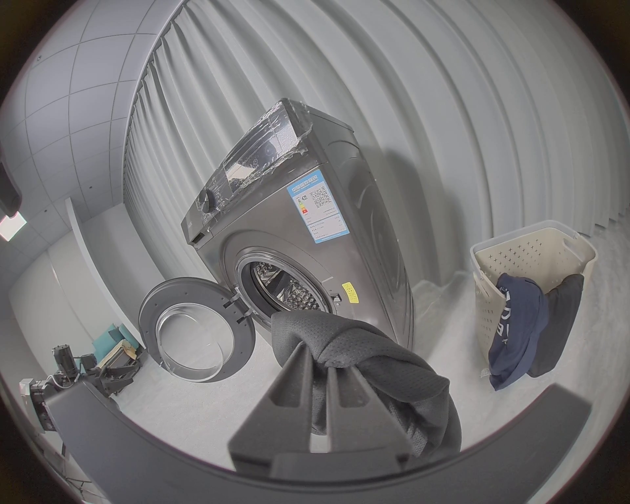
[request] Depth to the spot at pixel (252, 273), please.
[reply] 0.586 metres, roughly.
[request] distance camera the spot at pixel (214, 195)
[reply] 0.358 metres.
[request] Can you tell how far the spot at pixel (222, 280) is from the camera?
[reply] That's 0.587 metres.
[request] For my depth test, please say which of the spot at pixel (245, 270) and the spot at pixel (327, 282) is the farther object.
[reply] It's the spot at pixel (245, 270).
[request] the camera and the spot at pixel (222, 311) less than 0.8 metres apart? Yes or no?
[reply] Yes
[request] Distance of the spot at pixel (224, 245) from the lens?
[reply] Close to 0.465 metres.
